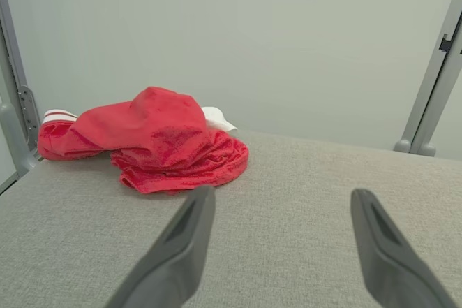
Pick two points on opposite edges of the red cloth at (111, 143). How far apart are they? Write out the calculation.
Actual span ~ 23.2 cm
Edges: (38, 149), (227, 134)
Span in pixels = sqrt((227 - 38)**2 + (149 - 134)**2) = 190 px
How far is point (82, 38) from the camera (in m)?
0.78
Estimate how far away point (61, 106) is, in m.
0.88
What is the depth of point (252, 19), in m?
0.74
